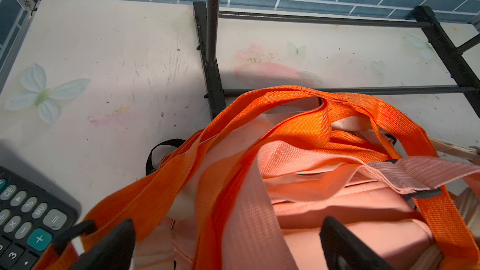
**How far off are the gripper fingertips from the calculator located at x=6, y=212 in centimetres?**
29.3

